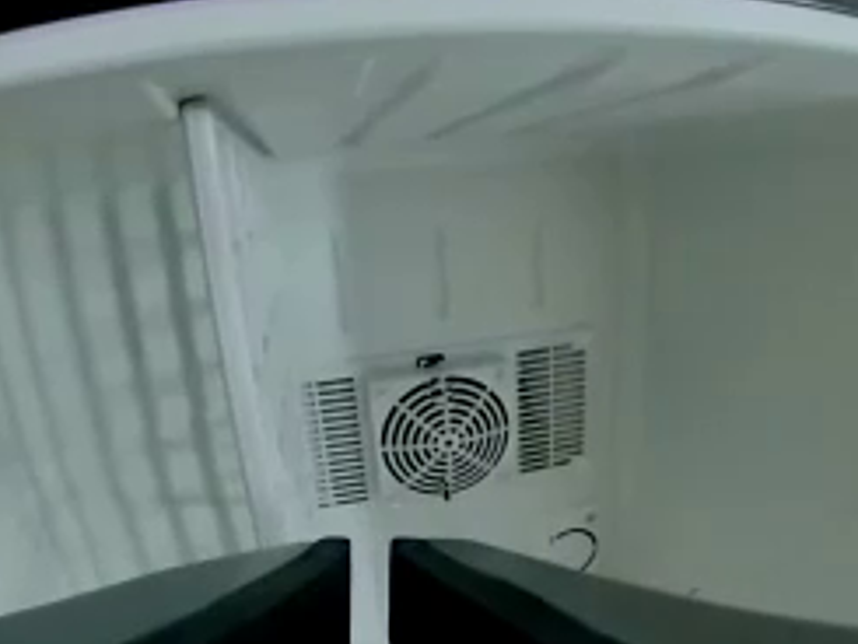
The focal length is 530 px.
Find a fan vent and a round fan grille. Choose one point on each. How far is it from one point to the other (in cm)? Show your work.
Fan vent: pixel (551, 372), depth ≈ 32.6 cm
Round fan grille: pixel (450, 425), depth ≈ 31.4 cm
Difference in the image plane ≈ 7.3 cm
Depth difference = 32.6 − 31.4 = 1.2 cm
Straight-line distance = √(difference in the image plane² + depth difference²) = √(7.3² + 1.2²) = 7.4 cm
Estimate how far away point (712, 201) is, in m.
0.245
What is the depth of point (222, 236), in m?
0.124
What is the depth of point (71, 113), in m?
0.116
